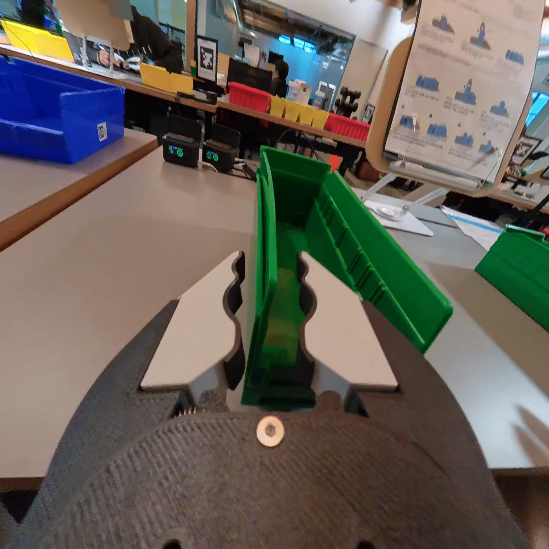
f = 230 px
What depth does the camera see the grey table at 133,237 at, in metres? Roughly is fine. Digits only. 0.30
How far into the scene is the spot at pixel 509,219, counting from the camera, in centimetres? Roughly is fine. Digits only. 296
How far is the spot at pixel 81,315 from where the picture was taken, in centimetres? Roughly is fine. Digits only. 20
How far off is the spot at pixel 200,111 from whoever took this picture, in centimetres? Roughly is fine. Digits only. 168
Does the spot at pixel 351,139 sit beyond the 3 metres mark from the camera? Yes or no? No
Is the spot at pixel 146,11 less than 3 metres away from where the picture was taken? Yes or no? No
